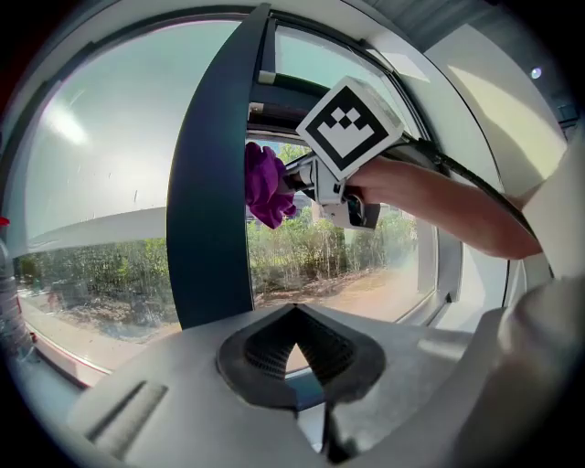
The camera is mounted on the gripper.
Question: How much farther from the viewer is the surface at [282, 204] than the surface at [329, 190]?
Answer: 6.3 centimetres

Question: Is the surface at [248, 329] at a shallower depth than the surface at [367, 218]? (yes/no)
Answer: yes

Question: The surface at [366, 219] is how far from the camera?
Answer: 16.6 centimetres

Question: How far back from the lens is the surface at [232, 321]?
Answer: 7.0 centimetres

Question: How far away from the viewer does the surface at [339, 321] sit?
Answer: 7.3 centimetres

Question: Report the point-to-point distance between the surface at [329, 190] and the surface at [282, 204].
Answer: 8.3 centimetres

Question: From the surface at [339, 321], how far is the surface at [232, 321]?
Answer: 6.4 centimetres

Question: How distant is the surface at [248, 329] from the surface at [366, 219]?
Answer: 17.0 centimetres

